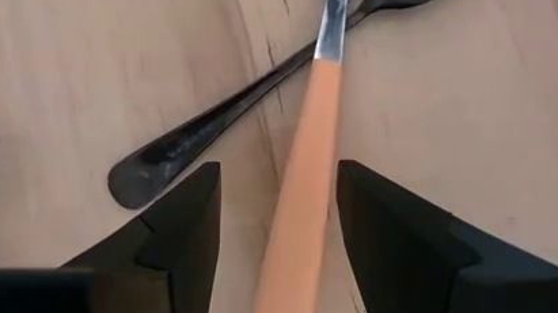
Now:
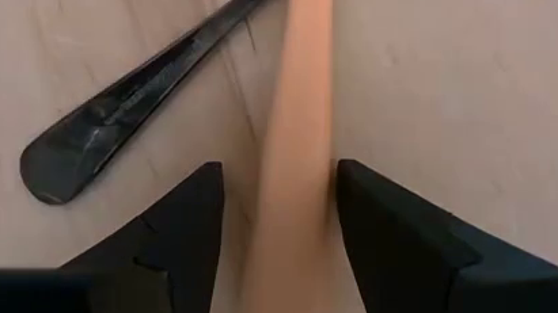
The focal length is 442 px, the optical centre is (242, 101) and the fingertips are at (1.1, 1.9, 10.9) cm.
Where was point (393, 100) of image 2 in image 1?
[379, 153]
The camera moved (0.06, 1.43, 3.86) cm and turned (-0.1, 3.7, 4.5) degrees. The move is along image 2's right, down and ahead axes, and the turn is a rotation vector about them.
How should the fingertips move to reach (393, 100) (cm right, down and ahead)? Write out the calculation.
Same point in image 1: (379, 153)
Lens distortion: small
Without the rotation = (379, 153) rotated by (0.1, -3.7, -4.5) degrees = (352, 142)
Parallax in y = 142 - 100 = 42 px
Pixels from centre = 142 - 101 = 41 px
Depth = (focal length · move down - pixels from centre · move ahead) / parallax = (442 · 1.43 - 41 · 3.86) / 42 = (632.06 - 158.26) / 42 = 473.8 / 42 = 11.3 cm
Right of the camera = (x - centre x) · depth / focal length = (393 - 242) · 11.3 / 442 = 3.9 cm
Down from the camera = (y - centre y) · depth / focal length = (100 - 101) · 11.3 / 442 = 0.0 cm
From the fingertips = (right, down, depth) - fingertips = (3.9, 0.0, 11.3) - (1.1, 1.9, 10.9) = (2.8, -1.9, 0.4) cm
Between the fingers? maybe
